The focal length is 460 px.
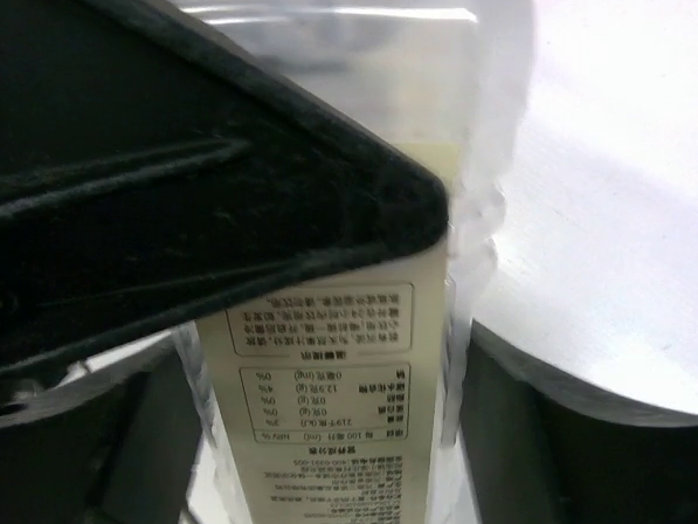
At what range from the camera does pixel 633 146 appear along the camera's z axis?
28.0 cm

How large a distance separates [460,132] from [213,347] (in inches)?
10.15

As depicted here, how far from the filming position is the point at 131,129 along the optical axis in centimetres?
6.6

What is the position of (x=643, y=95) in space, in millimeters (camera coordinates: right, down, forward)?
(183, -103, 284)

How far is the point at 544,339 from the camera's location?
273mm

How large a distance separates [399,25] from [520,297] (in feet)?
0.709

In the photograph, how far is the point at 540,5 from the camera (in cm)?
31.9

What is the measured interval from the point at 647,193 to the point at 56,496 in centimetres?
30.9

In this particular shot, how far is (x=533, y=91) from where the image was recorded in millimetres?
307

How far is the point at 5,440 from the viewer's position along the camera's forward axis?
60 millimetres

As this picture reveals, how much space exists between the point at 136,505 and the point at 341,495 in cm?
6.6

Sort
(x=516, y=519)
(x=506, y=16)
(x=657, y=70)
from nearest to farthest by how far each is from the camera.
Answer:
(x=516, y=519) < (x=657, y=70) < (x=506, y=16)

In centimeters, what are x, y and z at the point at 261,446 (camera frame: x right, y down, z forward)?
(-2.5, 5.2, 13.0)

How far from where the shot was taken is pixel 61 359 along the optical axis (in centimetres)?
7.1

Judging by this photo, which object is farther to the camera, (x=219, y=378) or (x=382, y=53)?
(x=382, y=53)

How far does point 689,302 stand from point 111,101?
29.5cm

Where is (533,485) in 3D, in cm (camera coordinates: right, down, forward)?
(3.5, 4.2, 8.7)

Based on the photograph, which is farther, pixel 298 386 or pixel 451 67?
pixel 451 67

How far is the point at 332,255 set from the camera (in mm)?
77

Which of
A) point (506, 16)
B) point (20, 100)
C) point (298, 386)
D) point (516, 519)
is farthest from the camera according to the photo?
point (506, 16)

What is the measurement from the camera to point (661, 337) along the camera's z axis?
25.4 cm

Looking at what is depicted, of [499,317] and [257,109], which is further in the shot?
[499,317]

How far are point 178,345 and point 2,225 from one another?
0.060m
